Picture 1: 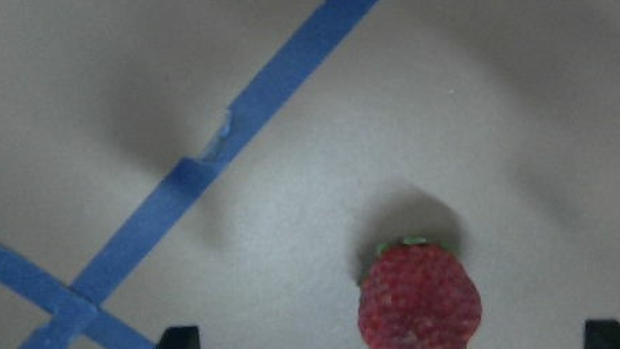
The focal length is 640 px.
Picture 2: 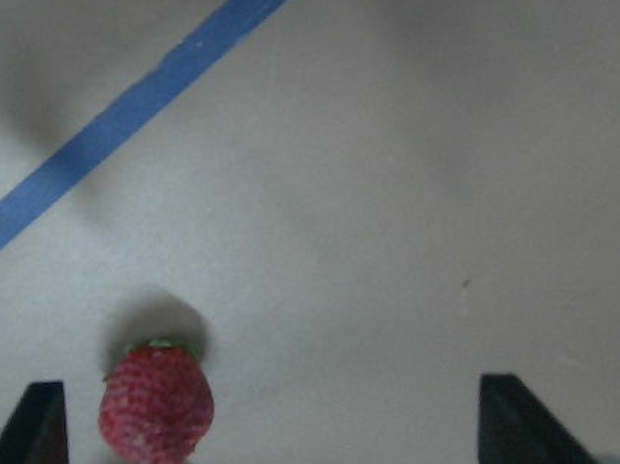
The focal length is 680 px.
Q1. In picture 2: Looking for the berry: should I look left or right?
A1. left

